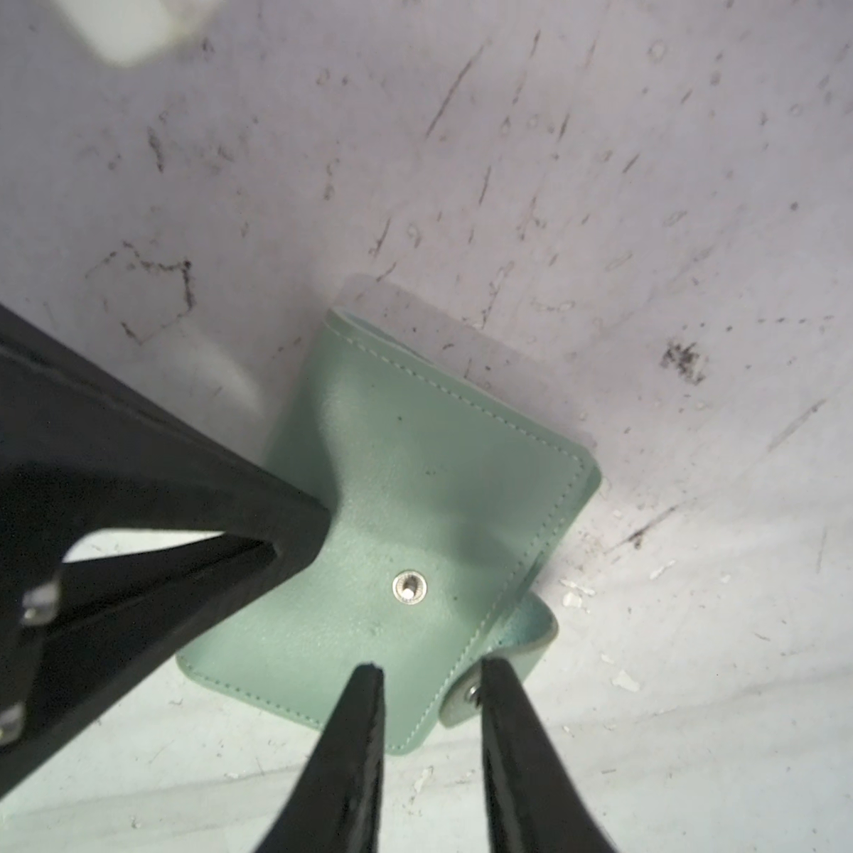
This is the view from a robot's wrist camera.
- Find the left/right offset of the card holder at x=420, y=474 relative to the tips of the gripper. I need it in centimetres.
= left 0.3
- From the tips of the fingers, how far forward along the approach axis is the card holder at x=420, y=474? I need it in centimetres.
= 3.9
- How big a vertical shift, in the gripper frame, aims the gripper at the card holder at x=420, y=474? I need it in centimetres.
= up 2.2
